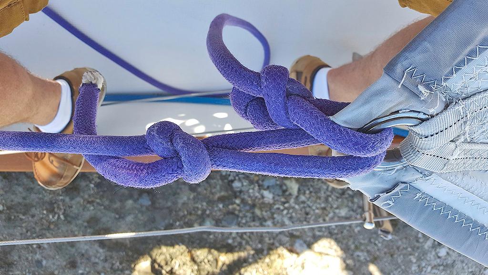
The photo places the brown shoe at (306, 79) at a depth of 117.2 cm.
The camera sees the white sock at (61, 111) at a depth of 114.4 cm.
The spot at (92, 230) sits 133.0 cm from the camera.
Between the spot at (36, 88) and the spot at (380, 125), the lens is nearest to the spot at (380, 125).
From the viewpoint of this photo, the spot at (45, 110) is 111.9 cm away.
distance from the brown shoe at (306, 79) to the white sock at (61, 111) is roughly 50.4 cm
